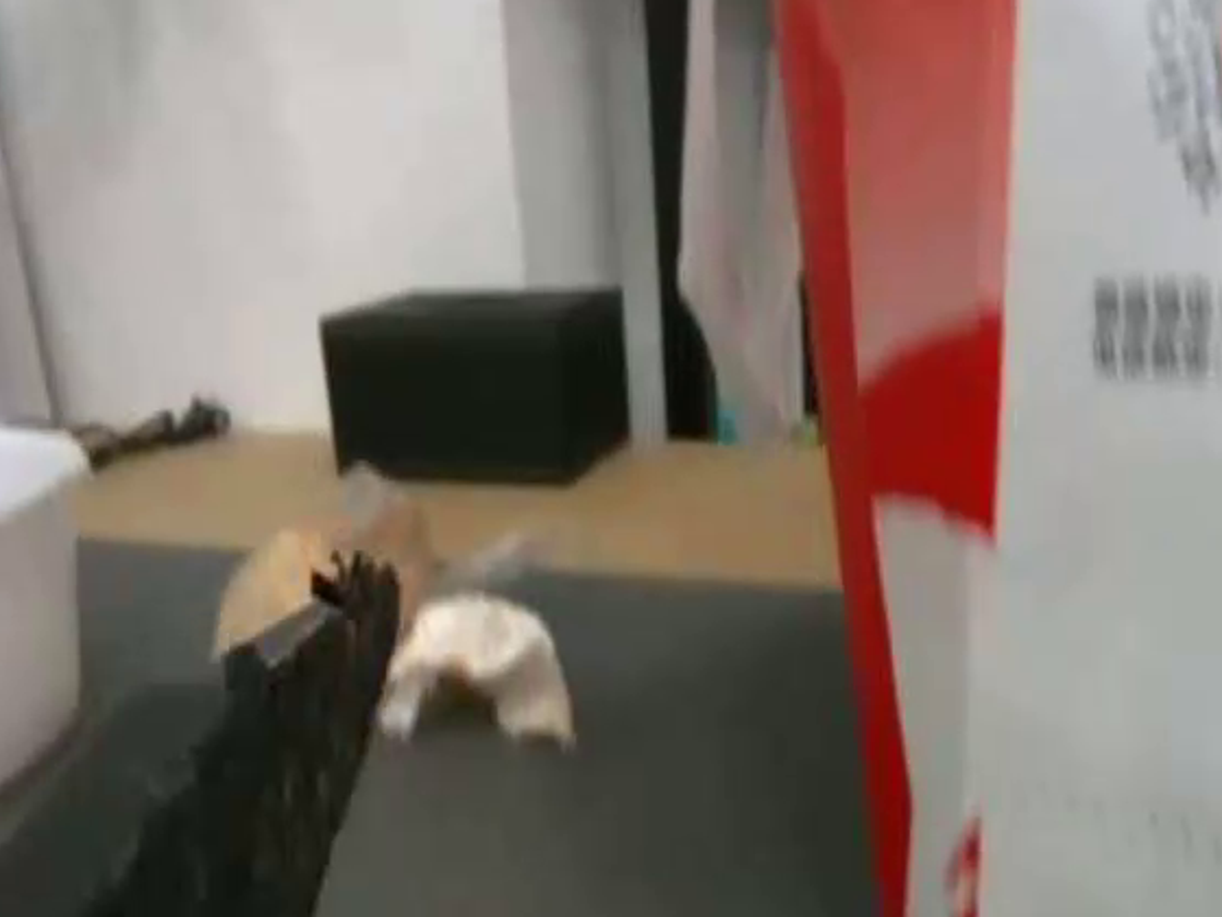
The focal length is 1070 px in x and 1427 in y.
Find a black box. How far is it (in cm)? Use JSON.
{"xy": [459, 387], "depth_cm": 78.2}
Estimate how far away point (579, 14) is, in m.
0.944
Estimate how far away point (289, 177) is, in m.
0.930
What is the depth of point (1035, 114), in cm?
18.1
